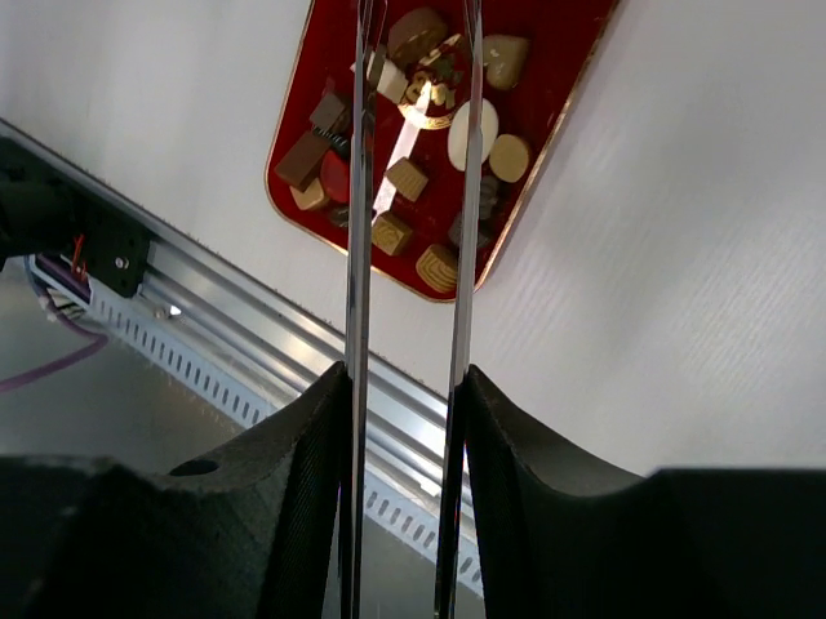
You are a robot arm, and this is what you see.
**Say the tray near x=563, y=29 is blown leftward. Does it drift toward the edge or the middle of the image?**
the middle

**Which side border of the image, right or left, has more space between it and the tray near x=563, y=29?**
left

